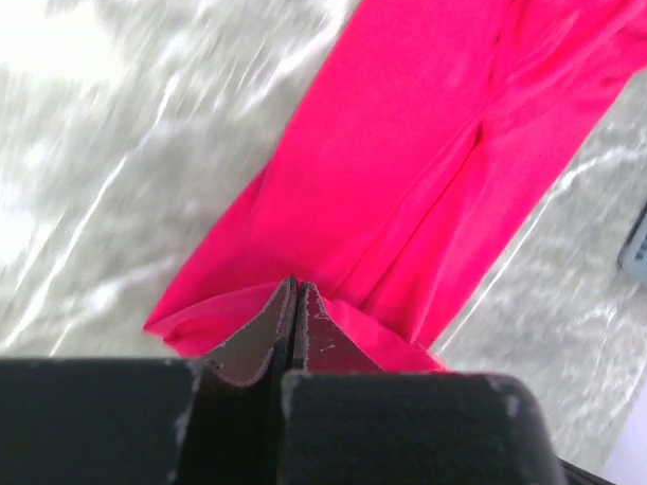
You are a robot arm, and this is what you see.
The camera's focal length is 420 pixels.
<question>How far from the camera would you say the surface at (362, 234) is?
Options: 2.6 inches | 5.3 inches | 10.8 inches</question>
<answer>10.8 inches</answer>
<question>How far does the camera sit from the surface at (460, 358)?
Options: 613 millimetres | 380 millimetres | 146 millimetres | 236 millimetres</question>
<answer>380 millimetres</answer>
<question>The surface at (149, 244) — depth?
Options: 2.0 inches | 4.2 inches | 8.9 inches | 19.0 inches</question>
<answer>8.9 inches</answer>
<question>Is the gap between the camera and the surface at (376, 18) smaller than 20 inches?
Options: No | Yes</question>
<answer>Yes</answer>
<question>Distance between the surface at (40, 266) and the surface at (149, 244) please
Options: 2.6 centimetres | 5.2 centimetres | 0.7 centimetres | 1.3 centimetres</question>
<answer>5.2 centimetres</answer>
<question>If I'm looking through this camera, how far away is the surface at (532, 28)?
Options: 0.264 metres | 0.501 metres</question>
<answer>0.264 metres</answer>
